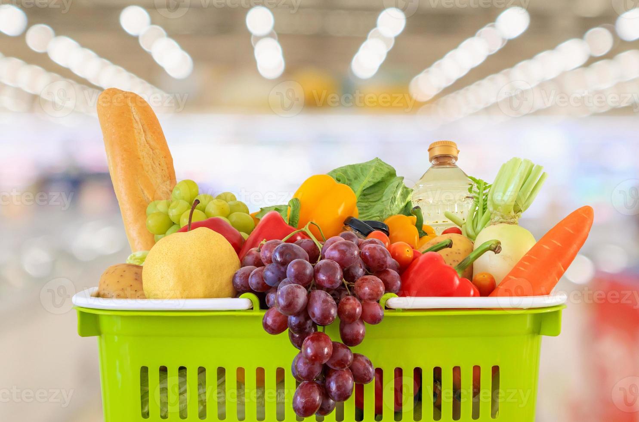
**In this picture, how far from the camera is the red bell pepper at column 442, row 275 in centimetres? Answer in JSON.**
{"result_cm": 45.9}

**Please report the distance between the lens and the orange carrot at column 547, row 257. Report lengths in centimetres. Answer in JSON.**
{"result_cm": 49.6}

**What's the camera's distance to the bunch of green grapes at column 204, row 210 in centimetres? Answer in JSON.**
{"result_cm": 61.8}

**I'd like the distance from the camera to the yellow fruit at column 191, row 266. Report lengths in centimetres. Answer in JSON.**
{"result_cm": 43.4}

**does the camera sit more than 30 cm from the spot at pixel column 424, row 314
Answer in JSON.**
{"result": true}

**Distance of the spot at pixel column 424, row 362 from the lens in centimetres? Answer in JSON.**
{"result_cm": 42.3}

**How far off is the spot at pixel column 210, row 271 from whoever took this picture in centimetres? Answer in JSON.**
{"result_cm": 44.1}

